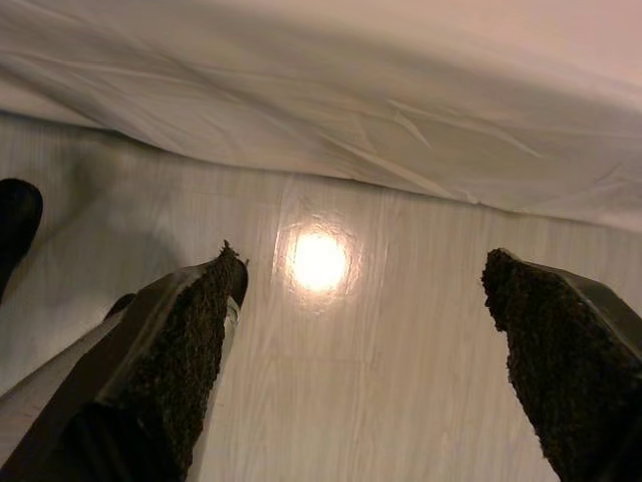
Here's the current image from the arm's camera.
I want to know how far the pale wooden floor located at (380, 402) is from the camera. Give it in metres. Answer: 0.700
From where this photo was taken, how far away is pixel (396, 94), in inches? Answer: 9.7
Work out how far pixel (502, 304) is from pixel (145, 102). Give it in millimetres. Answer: 287
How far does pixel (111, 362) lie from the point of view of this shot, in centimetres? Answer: 6.3
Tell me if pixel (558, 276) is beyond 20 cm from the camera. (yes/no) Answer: no
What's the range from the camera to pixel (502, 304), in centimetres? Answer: 10.1
